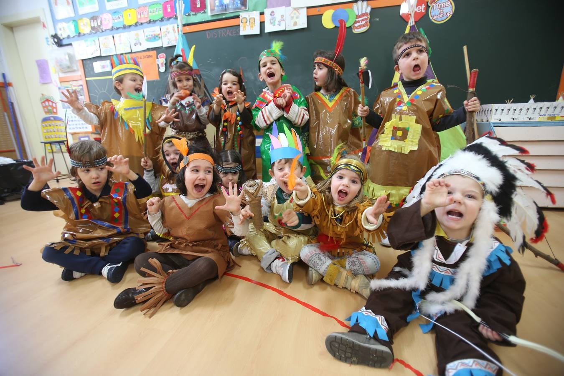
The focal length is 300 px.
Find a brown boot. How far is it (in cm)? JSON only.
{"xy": [347, 280], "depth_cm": 106.2}
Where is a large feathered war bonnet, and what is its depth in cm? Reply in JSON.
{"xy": [492, 212], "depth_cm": 81.4}
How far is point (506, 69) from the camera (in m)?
1.718
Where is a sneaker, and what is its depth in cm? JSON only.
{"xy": [359, 349], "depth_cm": 78.5}
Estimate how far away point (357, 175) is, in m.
1.032
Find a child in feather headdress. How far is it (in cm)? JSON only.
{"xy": [341, 227], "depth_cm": 106.2}
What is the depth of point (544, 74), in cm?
168.6
